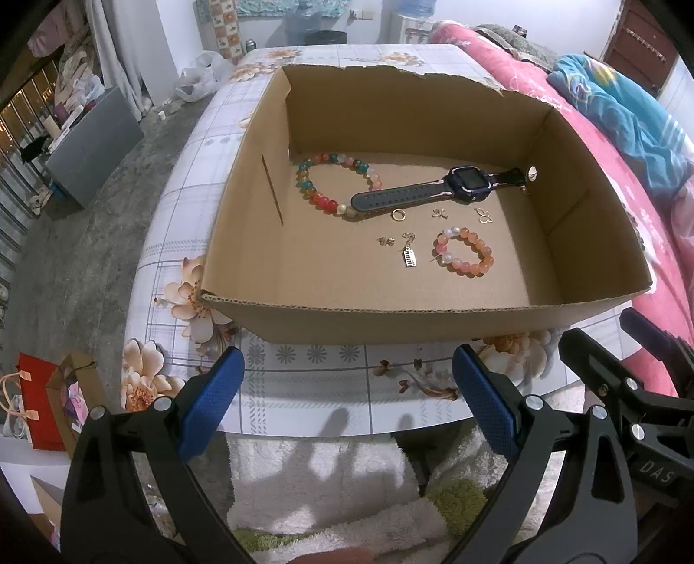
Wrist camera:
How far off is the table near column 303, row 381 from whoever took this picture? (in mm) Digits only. 190
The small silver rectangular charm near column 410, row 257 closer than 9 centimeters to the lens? No.
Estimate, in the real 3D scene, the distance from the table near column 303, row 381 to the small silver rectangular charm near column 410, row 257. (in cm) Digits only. 13.7
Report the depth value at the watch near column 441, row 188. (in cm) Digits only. 25.5
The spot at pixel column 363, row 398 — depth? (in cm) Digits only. 18.5
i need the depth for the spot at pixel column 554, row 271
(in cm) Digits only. 23.0
